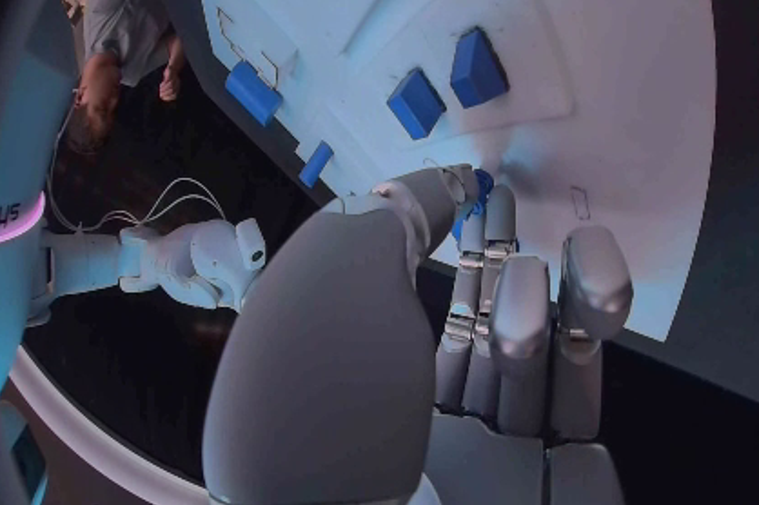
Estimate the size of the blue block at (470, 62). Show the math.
Physical size ≈ 2.1 cm
Edges: (460, 42), (488, 99)
Size in pixels = √((488 − 460)² + (99 − 42)²) = 64 px
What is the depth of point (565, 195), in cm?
11.3
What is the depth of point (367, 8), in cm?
8.4
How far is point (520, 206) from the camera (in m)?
0.14
